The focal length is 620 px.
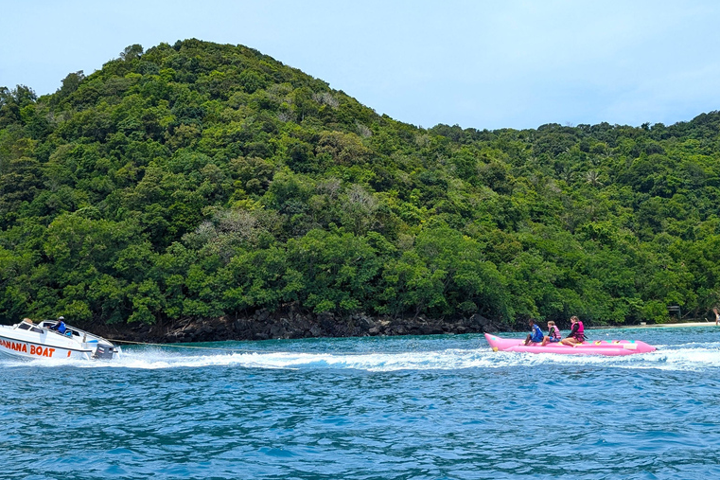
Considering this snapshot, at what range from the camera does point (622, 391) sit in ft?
54.1

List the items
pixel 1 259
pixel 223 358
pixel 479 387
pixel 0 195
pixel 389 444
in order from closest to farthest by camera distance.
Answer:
1. pixel 389 444
2. pixel 479 387
3. pixel 223 358
4. pixel 1 259
5. pixel 0 195

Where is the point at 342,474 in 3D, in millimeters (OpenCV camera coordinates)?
(-281, 3664, 9638)

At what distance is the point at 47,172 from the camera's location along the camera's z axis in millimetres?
64592

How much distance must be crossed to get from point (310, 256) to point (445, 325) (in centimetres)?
1308

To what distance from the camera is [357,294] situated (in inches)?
2120

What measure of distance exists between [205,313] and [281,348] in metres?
14.4

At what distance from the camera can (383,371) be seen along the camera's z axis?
22.0 m

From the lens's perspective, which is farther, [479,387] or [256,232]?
[256,232]

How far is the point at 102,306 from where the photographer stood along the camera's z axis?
49.0m

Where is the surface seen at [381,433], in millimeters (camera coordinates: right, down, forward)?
(438, 3890, 12442)

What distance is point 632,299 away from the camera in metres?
65.3

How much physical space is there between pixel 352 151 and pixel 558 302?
96.1 ft

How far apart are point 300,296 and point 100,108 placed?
4279 cm

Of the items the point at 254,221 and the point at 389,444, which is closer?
the point at 389,444

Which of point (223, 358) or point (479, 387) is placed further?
point (223, 358)

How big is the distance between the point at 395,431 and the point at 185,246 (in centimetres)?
4647

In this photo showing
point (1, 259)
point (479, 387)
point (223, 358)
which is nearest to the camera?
point (479, 387)

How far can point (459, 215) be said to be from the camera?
234ft

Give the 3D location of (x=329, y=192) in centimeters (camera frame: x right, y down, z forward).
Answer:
(-310, -485, 6329)

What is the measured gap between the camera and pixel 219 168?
65.3 metres

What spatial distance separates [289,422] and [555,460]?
234 inches

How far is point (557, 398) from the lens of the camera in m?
15.7
